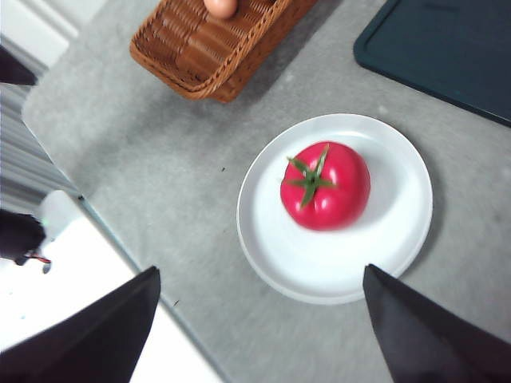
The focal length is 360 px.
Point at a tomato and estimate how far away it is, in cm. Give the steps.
Position in the image: (329, 201)
Opposite edges: (313, 229), (338, 142)
Size in pixels = sqrt((338 - 313)^2 + (229 - 142)^2) = 91 px
True size: about 7.9 cm
Depth = focal length * true size / size in pixels = 360 * 7.9 / 91 = 31.3 cm
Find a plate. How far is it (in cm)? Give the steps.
Position in the image: (313, 266)
Opposite edges: (246, 258), (421, 157)
Size in pixels = sqrt((421 - 246)^2 + (258 - 157)^2) = 202 px
True size: about 18.7 cm
Depth = focal length * true size / size in pixels = 360 * 18.7 / 202 = 33.3 cm
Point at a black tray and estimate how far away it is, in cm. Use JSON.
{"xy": [445, 48], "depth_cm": 36.1}
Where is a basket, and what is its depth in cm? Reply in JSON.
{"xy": [204, 56], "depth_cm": 51.0}
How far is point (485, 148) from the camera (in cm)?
31.6
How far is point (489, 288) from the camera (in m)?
0.28
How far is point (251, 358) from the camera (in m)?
0.34
